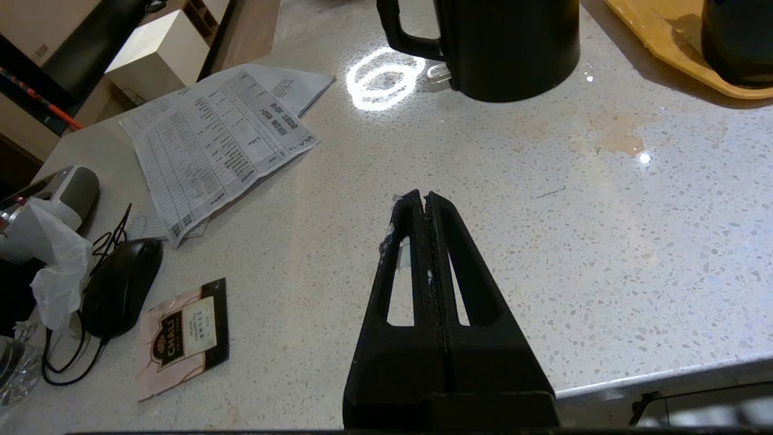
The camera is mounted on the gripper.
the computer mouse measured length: 4.1 inches
